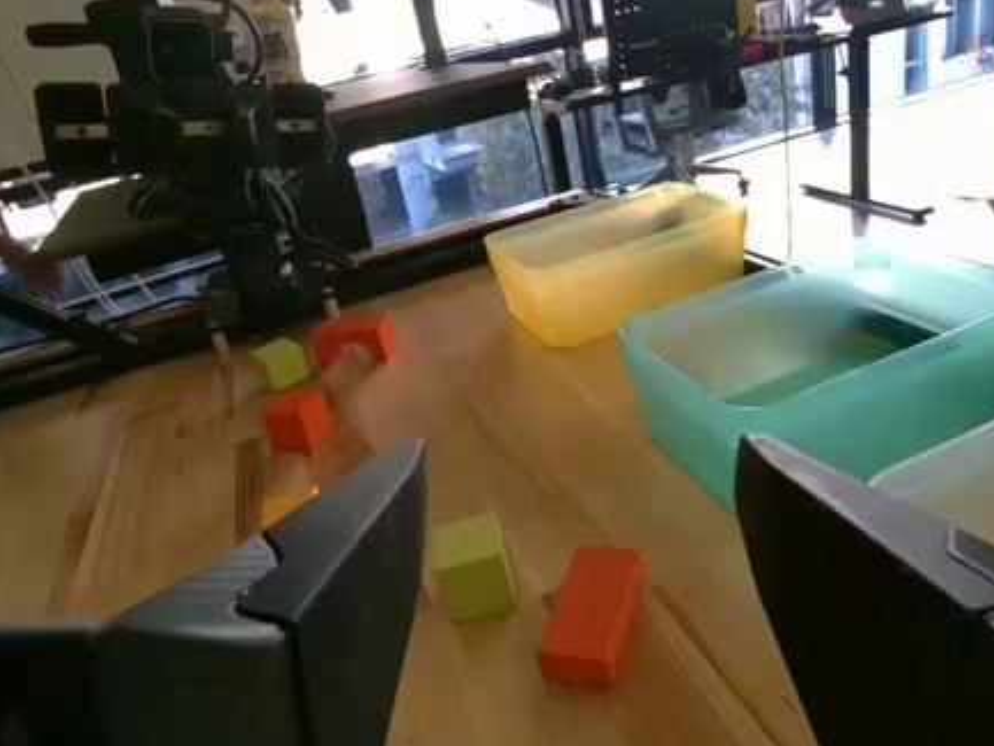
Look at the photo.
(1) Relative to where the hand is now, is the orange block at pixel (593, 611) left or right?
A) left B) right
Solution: B
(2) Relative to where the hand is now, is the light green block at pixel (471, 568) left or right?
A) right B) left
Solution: B
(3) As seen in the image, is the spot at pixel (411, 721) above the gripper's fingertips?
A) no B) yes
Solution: A
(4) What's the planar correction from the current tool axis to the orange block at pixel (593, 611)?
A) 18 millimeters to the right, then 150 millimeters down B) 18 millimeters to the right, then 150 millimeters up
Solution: A
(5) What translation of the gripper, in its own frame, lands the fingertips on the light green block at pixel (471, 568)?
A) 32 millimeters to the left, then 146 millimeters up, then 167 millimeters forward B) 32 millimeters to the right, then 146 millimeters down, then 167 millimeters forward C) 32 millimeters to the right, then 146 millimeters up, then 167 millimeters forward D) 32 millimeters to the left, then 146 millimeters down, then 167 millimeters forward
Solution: D
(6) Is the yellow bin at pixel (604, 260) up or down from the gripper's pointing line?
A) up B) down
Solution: B
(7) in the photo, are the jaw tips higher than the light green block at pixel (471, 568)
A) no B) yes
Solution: B
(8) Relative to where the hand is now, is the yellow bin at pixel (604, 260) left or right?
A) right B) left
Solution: A
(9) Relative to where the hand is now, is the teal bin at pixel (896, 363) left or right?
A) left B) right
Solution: B
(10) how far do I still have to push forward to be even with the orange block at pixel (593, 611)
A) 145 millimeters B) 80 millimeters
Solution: A
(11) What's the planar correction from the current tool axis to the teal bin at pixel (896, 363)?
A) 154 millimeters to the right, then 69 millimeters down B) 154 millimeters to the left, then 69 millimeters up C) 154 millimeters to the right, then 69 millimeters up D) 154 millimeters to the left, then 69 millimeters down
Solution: A
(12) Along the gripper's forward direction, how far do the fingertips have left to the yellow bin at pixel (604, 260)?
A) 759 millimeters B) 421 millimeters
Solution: B
